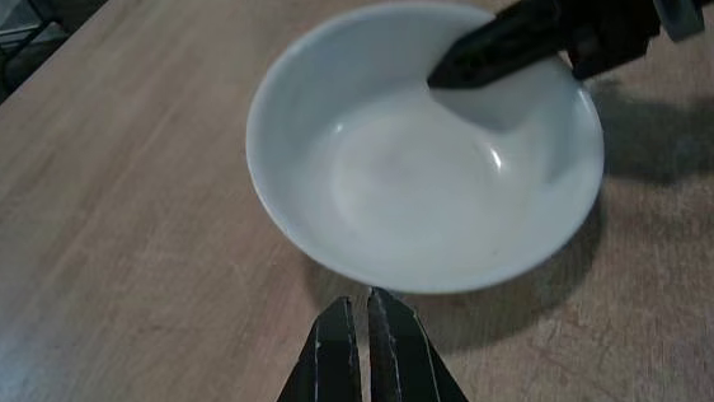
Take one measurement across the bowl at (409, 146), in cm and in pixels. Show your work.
Real size ≈ 14.2 cm
Opposite edges: (247, 146), (602, 146)
Apparent size = 602 − 247 = 355 px
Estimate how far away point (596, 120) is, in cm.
20.5
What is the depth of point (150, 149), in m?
0.36
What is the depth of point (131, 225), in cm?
31.1
